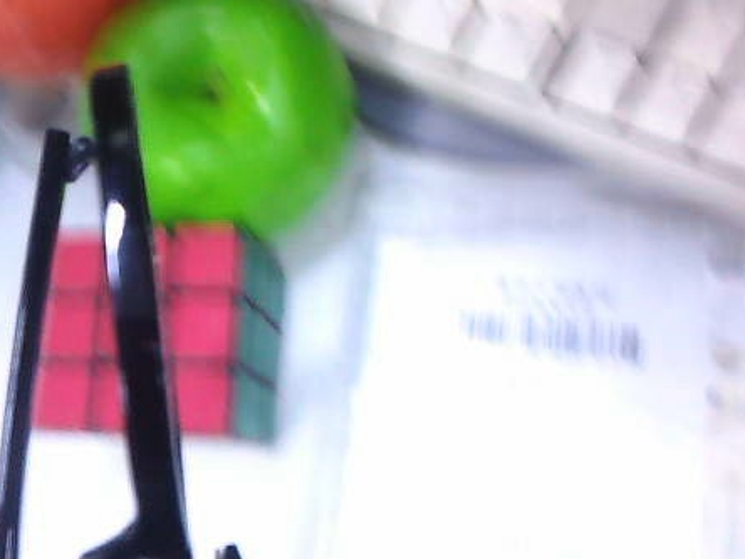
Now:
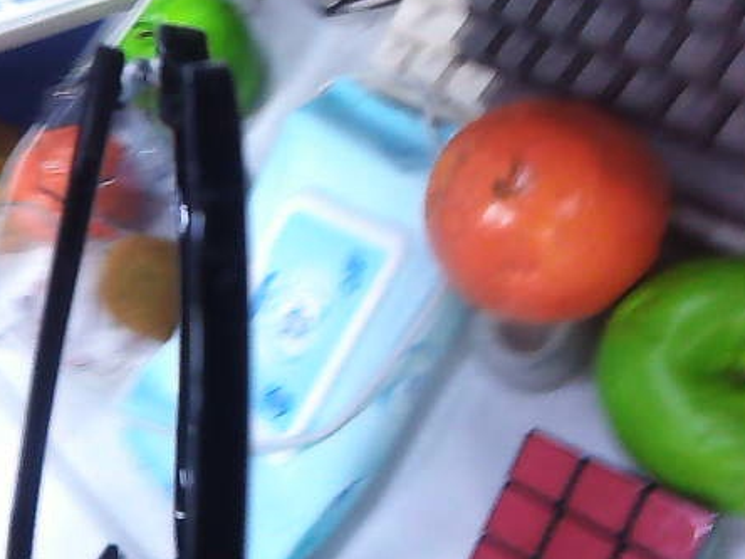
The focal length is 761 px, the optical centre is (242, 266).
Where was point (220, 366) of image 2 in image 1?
moved
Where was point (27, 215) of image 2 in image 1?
out of view
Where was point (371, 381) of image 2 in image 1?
out of view
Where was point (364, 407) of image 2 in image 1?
out of view
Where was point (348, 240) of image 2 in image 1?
out of view
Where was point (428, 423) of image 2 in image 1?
out of view
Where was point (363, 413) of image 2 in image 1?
out of view
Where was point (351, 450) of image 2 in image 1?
out of view
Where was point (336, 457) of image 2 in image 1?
out of view
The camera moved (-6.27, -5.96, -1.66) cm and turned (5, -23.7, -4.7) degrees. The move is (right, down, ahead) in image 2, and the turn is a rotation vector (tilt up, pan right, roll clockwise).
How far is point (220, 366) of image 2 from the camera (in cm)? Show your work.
Match in image 1: it moved, so can't triangulate
Depth by eye ~ 7.8 cm
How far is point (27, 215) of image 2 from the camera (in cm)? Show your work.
Match in image 1: out of view, so can't triangulate
Depth by eye ~ 41.7 cm
